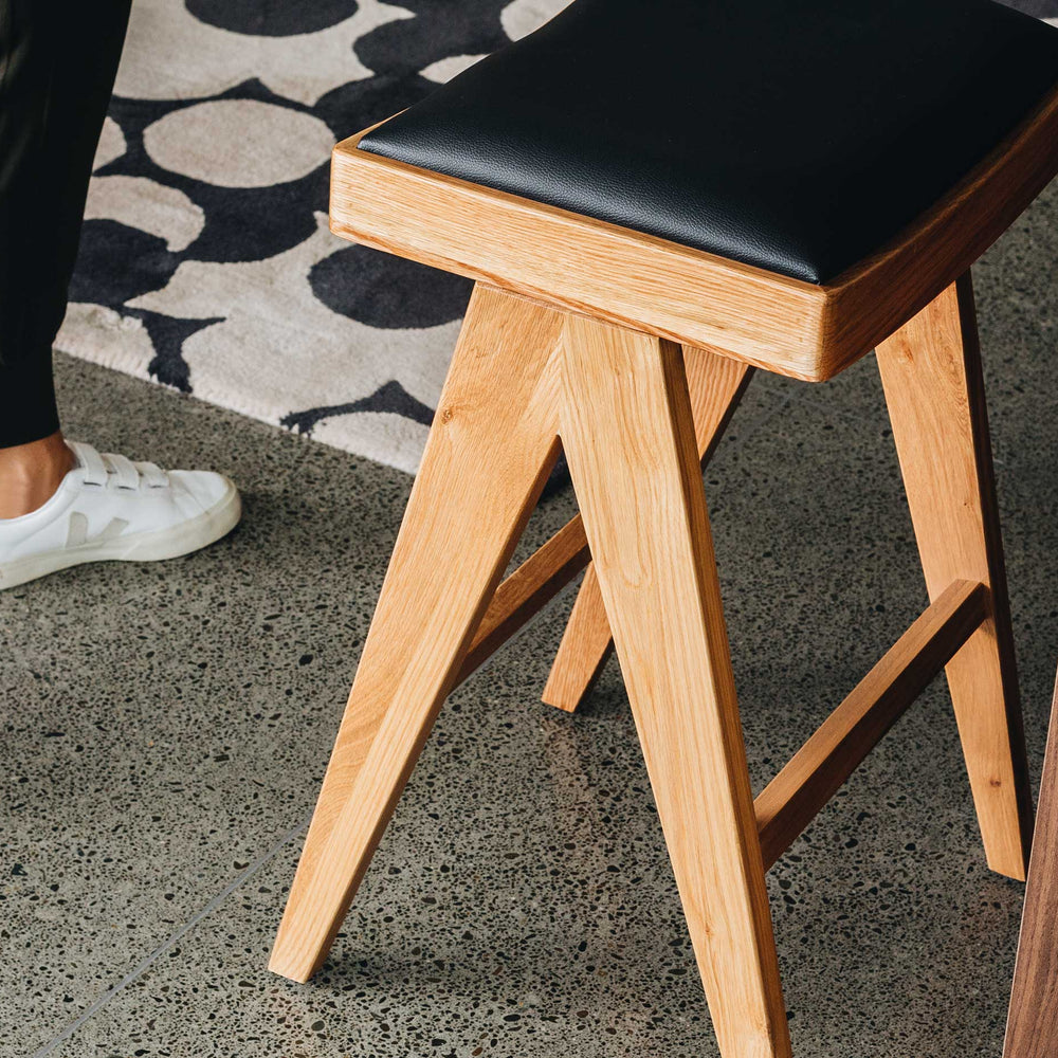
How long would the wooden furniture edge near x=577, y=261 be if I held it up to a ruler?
Roughly 1.2 ft

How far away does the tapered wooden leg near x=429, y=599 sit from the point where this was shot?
Roughly 5.3 ft

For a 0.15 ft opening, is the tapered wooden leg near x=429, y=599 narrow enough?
No

